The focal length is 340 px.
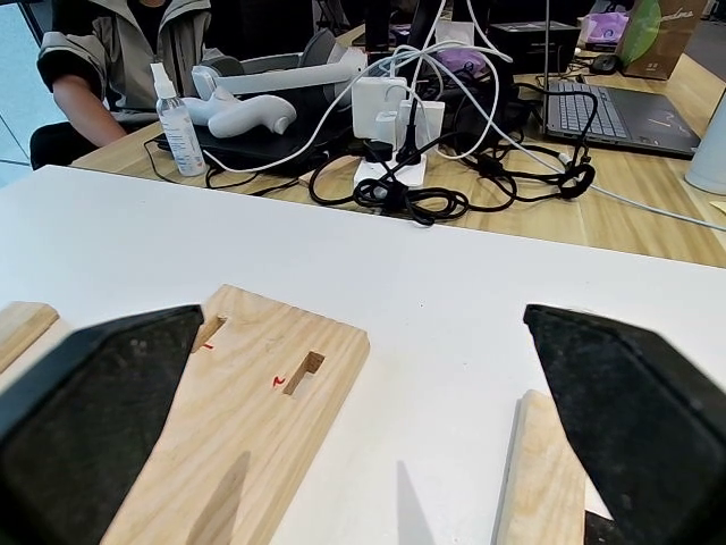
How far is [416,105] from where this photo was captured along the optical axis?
0.445m

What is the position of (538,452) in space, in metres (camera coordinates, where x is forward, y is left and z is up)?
(0.199, -0.101, -0.092)

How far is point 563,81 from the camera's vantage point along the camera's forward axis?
860mm

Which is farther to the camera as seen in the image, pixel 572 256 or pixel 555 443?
pixel 572 256

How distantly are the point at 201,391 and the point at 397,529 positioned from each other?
5.70 inches

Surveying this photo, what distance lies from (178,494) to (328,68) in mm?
583

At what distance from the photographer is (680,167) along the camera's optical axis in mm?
510

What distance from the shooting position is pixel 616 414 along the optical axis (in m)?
0.063

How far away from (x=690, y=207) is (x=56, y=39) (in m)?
1.251

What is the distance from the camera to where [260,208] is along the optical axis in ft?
1.418

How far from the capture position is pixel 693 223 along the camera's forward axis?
0.406 metres

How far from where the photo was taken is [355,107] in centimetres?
50.8

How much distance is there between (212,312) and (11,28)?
187.4cm

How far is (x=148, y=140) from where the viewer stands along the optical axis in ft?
1.985

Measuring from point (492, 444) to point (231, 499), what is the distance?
0.157 m

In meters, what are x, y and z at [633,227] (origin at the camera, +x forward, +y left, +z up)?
(0.402, -0.315, 0.076)

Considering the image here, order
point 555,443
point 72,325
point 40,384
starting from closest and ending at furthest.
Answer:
1. point 40,384
2. point 555,443
3. point 72,325

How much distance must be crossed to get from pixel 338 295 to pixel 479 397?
14.8cm

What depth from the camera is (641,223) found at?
0.407m

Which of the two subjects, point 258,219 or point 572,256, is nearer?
point 572,256

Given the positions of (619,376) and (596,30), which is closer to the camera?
(619,376)

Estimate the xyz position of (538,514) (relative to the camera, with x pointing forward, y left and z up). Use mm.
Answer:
(177, -90, -114)

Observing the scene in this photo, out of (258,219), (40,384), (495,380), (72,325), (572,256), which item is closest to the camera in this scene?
(40,384)
